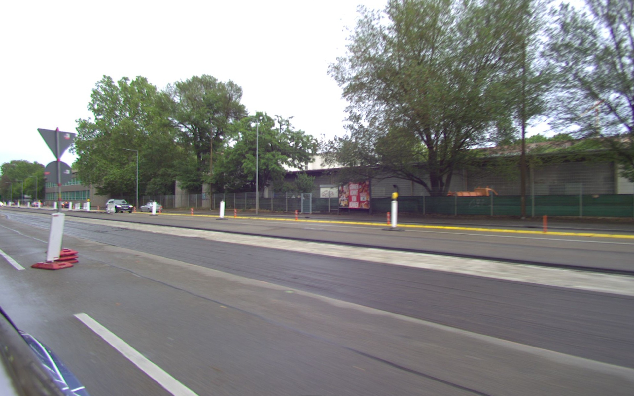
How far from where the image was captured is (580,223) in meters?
19.9

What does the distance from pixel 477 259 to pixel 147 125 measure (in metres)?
72.4

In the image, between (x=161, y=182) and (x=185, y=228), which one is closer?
(x=185, y=228)

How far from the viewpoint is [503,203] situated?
23355 millimetres

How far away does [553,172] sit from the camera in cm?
3027

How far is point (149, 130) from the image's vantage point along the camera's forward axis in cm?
6425

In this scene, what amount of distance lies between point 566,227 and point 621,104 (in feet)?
29.0

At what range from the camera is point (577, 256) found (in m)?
7.61

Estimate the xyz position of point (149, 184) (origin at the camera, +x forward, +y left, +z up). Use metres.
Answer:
(58.23, 28.77, 2.13)

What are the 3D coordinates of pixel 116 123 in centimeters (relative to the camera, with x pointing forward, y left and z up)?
(7244, 4296, 1578)

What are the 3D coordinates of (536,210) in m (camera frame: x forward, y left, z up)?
(22.06, -15.04, -0.89)

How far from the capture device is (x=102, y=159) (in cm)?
6461

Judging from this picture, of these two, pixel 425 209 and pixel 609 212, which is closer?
pixel 609 212

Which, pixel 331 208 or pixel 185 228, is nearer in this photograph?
pixel 185 228

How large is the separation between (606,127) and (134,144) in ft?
220

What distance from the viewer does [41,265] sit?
7.73 meters

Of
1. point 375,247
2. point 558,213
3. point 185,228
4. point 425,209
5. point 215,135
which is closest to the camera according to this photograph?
point 375,247

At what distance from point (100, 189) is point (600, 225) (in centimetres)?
8256

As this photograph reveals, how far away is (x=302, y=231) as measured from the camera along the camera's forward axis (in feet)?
46.9

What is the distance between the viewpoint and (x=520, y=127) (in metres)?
19.5

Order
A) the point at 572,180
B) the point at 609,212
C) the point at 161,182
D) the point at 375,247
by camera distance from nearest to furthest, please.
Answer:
1. the point at 375,247
2. the point at 609,212
3. the point at 572,180
4. the point at 161,182

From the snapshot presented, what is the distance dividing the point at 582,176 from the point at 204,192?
4612 cm

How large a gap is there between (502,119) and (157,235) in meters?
18.7
